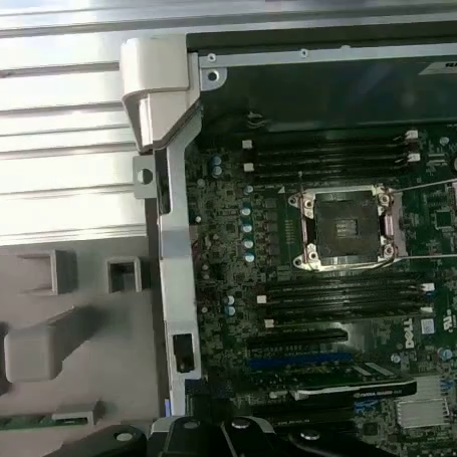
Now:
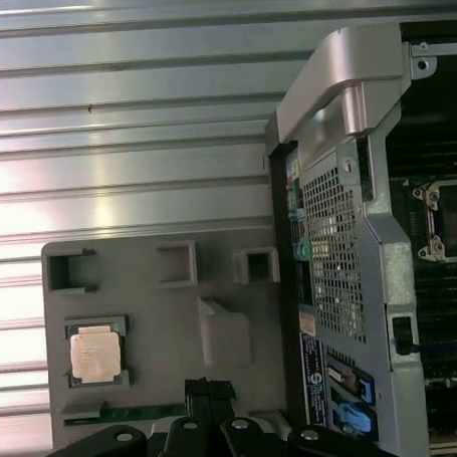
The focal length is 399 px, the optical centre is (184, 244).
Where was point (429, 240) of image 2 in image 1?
[303, 249]
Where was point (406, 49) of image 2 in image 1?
[193, 60]
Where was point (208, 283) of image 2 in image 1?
[83, 292]
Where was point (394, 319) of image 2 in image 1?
[174, 337]
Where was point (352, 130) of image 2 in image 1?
[145, 142]
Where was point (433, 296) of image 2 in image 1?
[308, 306]
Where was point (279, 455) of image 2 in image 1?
on the gripper
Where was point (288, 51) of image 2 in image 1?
hidden
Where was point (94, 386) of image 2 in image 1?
out of view
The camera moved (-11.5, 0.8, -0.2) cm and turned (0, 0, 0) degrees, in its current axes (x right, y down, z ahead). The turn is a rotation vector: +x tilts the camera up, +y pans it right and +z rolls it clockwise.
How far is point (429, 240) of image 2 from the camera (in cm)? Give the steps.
Match in image 1: (303, 249)
Lens distortion: small
Corrected for the turn = (303, 249) rotated by (0, 0, 0) degrees = (303, 249)
Parallax in x = 303 - 429 = -126 px
Pixels from centre = 303 - 184 = 119 px
Depth = (focal length · move right - pixels from centre · move ahead) / parallax = (399 · (-11.5) - 119 · (-0.2)) / (-126) = (-4588.5 - (-23.8)) / (-126) = -4564.7 / (-126) = 36.2 cm
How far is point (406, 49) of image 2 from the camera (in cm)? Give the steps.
Match in image 1: (193, 60)
Lens distortion: small
Corrected for the turn = (193, 60) rotated by (0, 0, 0) degrees = (193, 60)
Parallax in x = 193 - 406 = -213 px
Pixels from centre = 193 - 184 = 9 px
Depth = (focal length · move right - pixels from centre · move ahead) / parallax = (399 · (-11.5) - 9 · (-0.2)) / (-213) = (-4588.5 - (-1.8)) / (-213) = -4586.7 / (-213) = 21.5 cm
